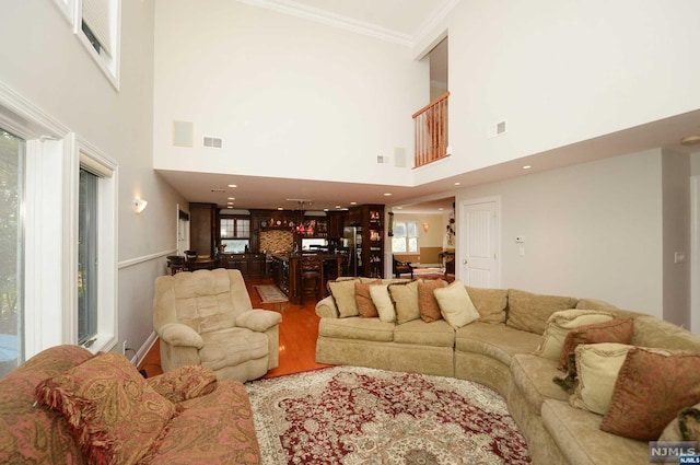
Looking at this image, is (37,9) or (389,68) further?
(389,68)

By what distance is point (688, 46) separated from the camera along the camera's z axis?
7.22ft

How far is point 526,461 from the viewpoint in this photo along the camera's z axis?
1879mm

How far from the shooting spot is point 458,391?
2.70 meters

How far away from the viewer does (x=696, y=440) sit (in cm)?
106

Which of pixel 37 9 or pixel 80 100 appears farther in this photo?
pixel 80 100

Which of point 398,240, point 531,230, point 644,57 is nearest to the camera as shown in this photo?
point 644,57

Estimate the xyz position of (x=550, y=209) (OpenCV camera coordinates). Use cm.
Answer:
(298, -34, 431)

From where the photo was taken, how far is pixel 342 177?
17.3 feet

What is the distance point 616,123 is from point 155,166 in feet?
18.0

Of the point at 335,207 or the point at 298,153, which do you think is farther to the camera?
the point at 335,207

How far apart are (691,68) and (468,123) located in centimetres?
231

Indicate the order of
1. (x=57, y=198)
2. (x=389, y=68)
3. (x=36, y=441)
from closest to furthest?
(x=36, y=441)
(x=57, y=198)
(x=389, y=68)

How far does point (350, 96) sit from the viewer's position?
532cm

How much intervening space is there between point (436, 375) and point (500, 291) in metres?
1.20

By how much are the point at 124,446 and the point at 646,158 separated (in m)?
5.12

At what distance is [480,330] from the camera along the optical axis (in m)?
2.98

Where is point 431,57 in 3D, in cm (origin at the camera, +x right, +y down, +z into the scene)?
(184, -394, 655)

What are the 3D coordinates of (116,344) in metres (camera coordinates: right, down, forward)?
(-2.17, 1.04, 2.71)

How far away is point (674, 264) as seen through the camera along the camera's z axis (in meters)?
3.35

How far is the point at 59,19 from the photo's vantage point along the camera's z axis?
70.7 inches

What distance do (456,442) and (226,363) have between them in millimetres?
1958

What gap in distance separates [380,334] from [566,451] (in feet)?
6.19
